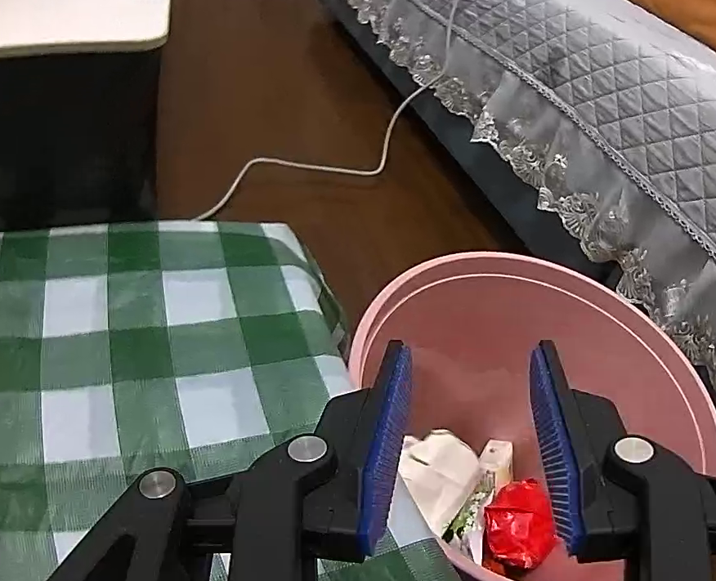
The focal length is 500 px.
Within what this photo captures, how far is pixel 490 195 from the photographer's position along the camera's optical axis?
807mm

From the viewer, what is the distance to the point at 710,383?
1.594ft

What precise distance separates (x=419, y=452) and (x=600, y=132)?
0.45 meters

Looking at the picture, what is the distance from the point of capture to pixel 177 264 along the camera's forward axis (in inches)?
9.25

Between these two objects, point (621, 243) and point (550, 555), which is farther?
point (621, 243)

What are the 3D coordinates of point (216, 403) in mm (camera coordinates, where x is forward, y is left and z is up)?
(192, 57, -45)

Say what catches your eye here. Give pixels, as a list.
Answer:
- green-checked cloth (24, 350)

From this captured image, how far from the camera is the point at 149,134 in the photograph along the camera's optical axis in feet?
0.72

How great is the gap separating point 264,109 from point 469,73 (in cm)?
43.0

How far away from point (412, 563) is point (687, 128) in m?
0.52

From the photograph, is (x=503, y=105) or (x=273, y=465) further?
(x=503, y=105)

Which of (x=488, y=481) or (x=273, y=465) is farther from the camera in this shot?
(x=488, y=481)

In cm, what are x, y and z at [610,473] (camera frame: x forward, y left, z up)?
(7.1, -3.9, -3.2)

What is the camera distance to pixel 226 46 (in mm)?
1185

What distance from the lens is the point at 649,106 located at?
19.14 inches

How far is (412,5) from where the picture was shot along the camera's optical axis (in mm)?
935

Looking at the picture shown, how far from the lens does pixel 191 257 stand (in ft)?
0.79

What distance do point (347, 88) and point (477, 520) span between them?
1.01 m
